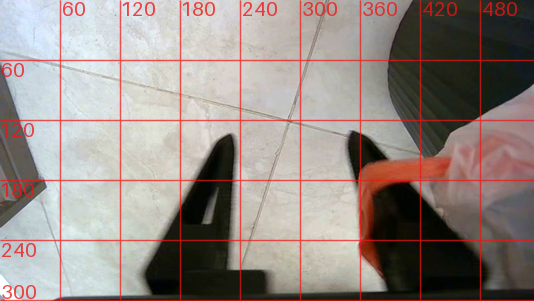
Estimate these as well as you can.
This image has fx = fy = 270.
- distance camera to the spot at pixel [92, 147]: 333 millimetres.
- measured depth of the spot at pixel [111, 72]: 277 millimetres.
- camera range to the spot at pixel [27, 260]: 490 millimetres.
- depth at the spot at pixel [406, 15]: 233 millimetres.
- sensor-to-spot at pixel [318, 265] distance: 481 millimetres.
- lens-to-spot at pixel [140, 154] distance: 342 millimetres.
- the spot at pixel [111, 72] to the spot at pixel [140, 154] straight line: 106 millimetres.
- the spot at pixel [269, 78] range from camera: 285 millimetres.
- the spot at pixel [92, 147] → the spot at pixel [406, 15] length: 366 millimetres.
